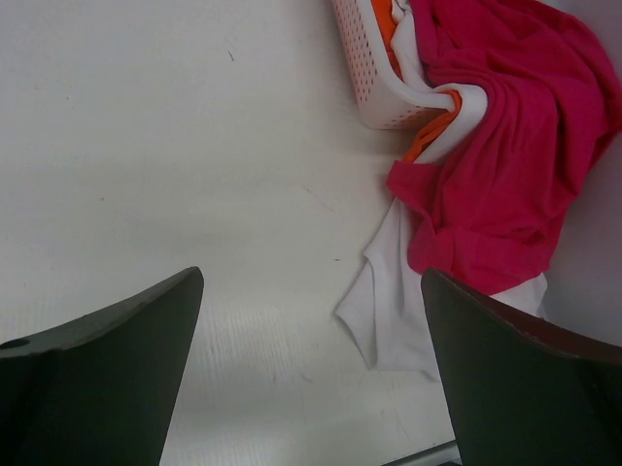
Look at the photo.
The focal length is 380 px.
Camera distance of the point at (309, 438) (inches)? around 12.1 inches
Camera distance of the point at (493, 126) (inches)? around 12.9 inches
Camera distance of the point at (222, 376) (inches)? around 11.8 inches
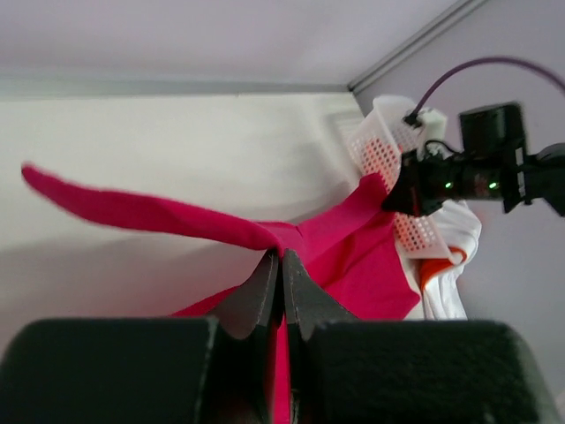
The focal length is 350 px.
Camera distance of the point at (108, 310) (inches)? around 12.4 inches
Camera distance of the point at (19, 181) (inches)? around 12.0 inches
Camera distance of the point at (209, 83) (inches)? around 20.9 inches
